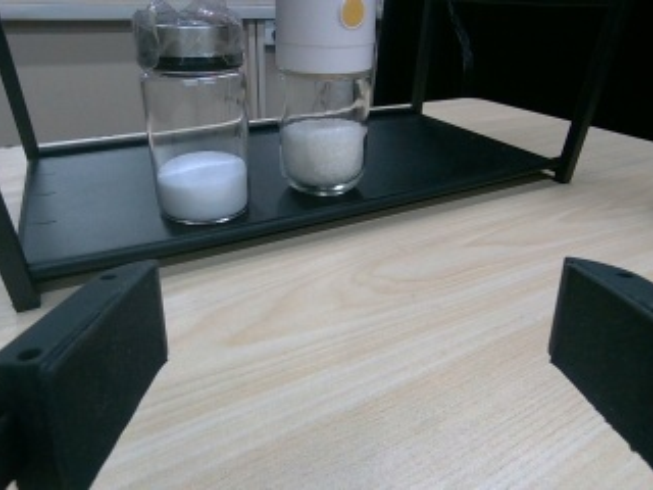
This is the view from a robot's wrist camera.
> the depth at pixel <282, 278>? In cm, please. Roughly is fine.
23 cm.
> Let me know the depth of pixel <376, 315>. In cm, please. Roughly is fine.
21 cm.
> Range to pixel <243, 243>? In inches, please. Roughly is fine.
10 in.
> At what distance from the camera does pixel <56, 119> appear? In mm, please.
1409 mm.
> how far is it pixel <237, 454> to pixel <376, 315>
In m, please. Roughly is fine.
0.09 m.
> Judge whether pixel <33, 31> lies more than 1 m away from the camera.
Yes.
